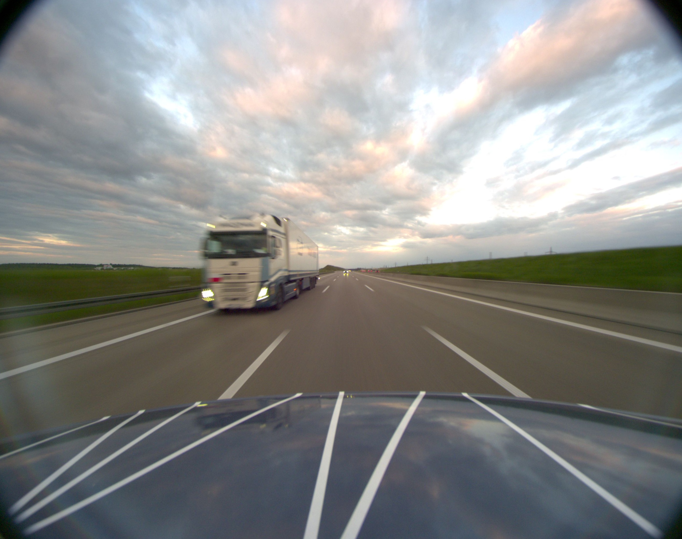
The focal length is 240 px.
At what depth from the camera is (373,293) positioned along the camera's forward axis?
53.9 ft

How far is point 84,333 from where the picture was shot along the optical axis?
7009 mm

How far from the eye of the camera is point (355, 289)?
19945 millimetres

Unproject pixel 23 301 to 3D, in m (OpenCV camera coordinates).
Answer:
(-11.40, 1.05, 8.54)

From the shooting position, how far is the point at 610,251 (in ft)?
102

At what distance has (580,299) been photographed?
23.1ft

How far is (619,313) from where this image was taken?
6.03 meters

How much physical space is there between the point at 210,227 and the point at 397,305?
8.18 m

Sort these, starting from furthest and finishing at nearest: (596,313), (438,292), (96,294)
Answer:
(438,292) > (96,294) > (596,313)

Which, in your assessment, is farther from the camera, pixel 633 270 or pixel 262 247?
pixel 633 270

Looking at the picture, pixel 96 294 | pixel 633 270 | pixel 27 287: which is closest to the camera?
pixel 27 287

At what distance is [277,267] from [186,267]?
13.6 meters

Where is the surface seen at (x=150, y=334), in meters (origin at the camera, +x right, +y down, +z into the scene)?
(-5.36, 1.74, 6.71)

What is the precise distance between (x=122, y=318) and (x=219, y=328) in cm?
503

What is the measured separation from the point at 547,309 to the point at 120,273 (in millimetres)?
20278

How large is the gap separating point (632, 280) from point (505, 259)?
2764 centimetres

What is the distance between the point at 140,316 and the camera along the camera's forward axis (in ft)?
31.5

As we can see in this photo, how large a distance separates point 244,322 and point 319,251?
1684cm

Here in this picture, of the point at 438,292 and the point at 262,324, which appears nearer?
the point at 262,324

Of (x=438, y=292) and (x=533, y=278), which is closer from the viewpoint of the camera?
(x=438, y=292)

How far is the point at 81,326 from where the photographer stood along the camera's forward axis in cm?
792

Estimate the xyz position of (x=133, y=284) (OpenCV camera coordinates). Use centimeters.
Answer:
(-1172, 70, 1345)

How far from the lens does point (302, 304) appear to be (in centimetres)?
1173
